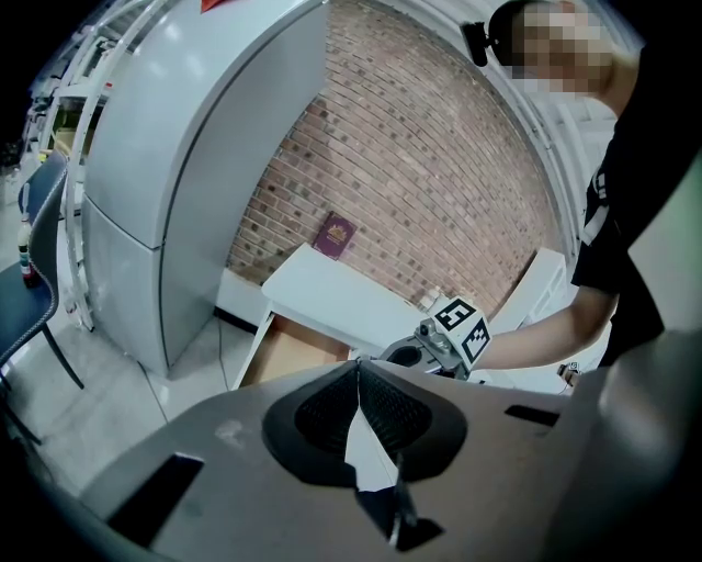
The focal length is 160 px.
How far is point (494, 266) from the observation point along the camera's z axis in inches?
45.00

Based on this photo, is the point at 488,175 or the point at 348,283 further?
the point at 488,175

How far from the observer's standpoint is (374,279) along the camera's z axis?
3.385 feet

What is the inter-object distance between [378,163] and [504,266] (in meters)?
1.335

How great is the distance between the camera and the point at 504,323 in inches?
47.01

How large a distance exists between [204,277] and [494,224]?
1.818 m

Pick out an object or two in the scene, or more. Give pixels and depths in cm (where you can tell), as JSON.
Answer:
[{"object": "brick wall", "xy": [429, 165], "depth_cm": 79.2}, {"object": "tall grey cabinet", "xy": [185, 165]}, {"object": "maroon booklet", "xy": [332, 235], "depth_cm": 84.0}]

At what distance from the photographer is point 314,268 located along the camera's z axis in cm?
64.4

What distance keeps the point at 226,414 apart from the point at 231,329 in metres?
1.180

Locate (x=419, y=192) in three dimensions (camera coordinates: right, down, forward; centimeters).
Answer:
(36.7, -50.8, 85.1)

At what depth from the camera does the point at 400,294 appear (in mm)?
1109

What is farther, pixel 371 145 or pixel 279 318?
pixel 371 145

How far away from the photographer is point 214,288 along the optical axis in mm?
762

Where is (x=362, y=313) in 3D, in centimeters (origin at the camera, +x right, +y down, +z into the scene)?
(2.4, 11.2, 56.6)

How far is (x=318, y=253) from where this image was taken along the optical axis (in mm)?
845

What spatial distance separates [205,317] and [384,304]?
1.030m

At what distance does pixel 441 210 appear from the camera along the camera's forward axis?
91.0 centimetres

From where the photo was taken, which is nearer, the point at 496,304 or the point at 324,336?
the point at 324,336
